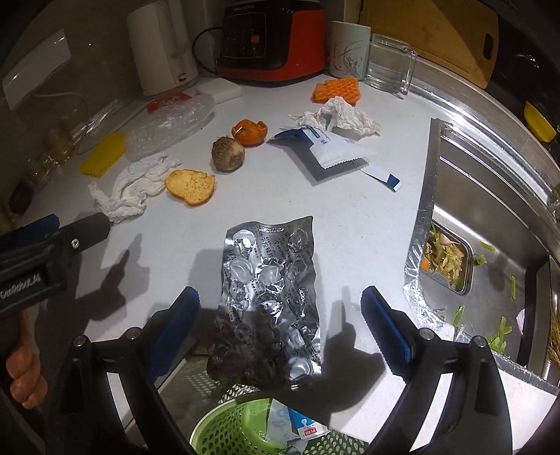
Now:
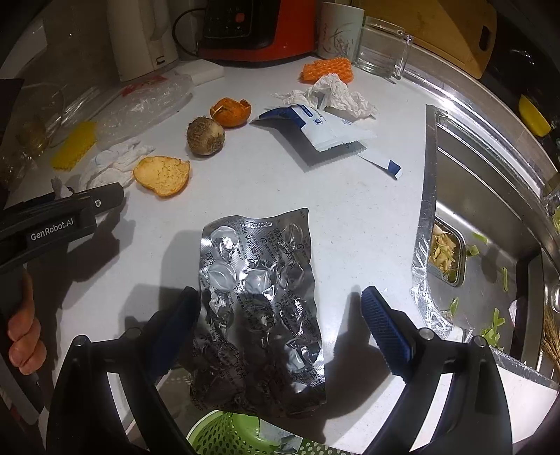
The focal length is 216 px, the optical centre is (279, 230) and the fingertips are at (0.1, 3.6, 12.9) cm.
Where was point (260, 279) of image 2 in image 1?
[272, 273]
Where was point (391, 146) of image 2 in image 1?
[392, 161]
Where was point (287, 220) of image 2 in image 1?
[296, 226]
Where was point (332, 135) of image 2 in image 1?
[336, 154]
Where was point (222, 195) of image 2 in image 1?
[243, 205]
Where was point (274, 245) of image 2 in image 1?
[285, 246]
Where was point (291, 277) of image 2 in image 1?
[297, 270]
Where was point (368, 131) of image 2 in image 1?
[369, 148]
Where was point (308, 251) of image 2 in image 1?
[311, 250]
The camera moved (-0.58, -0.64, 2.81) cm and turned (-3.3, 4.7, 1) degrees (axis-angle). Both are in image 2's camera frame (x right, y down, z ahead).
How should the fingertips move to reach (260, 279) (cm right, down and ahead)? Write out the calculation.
Match in image 1: (272, 273)
Lens distortion: small
With the camera's turn undone = (272, 273) rotated by (3.3, -4.7, -1) degrees = (255, 261)
Disparity in y = 261 - 279 = -18 px
Pixels from centre = 261 - 230 = 31 px
Depth = (focal length × move down - pixels from centre × move ahead) / disparity = (216 × (-0.64) - 31 × 2.81) / (-18) = (-138.24 - 87.11) / (-18) = -225.35 / (-18) = 12.5 cm
Right of the camera = (x - centre x) × depth / focal length = (260 - 279) × 12.5 / 216 = -1.1 cm
Down from the camera = (y - centre y) × depth / focal length = (279 - 230) × 12.5 / 216 = 2.8 cm
Offset = (right, down, depth) - fingertips = (-1.1, 2.8, 12.5) - (0.1, 3.6, 12.9) = (-1.2, -0.8, -0.4) cm
Between the fingers? yes
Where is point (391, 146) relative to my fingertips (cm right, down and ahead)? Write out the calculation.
Match in image 1: (392, 161)
Lens distortion: significant, but it mostly cancels in the depth
With the camera's turn undone = (392, 161) rotated by (3.3, -4.7, -1) degrees = (371, 148)
Disparity in x = 371 - 391 = -20 px
Pixels from centre = 371 - 279 = 92 px
Depth = (focal length × move right - pixels from centre × move ahead) / disparity = (216 × (-0.58) - 92 × 2.81) / (-20) = (-125.28 - 258.52) / (-20) = -383.8 / (-20) = 19.2 cm
Right of the camera ≈ 11.6 cm
Down from the camera ≈ -8.8 cm
Offset = (right, down, depth) - fingertips = (11.6, -8.8, 19.2) - (0.1, 3.6, 12.9) = (11.5, -12.4, 6.3) cm
Between the fingers? no
